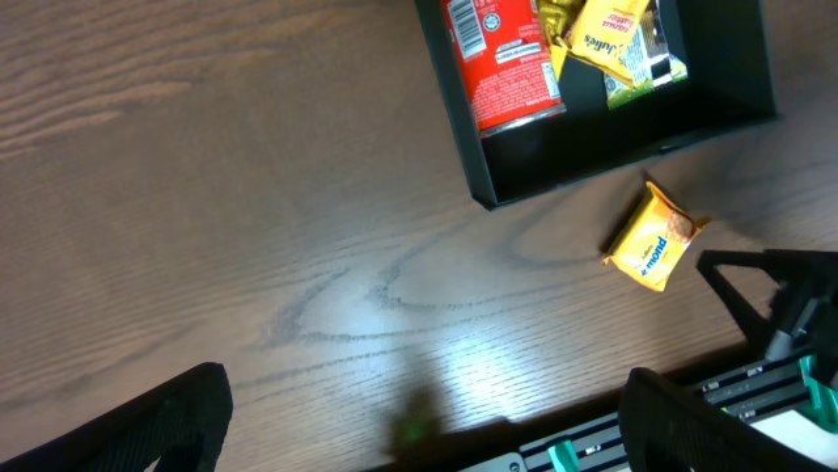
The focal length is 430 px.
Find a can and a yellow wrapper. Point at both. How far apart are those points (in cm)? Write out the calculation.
Can: at (502, 51), depth ≈ 27.0 cm
Yellow wrapper: at (661, 230), depth ≈ 33.9 cm
Offset in the image plane ≈ 18.0 cm
Depth offset = 33.9 − 27.0 = 6.9 cm
Total distance = √(offset in the image plane² + depth offset²) = √(18.0² + 6.9²) = 19.3 cm
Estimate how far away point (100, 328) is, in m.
0.370
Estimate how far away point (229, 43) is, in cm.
32.9
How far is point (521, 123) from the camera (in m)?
0.281
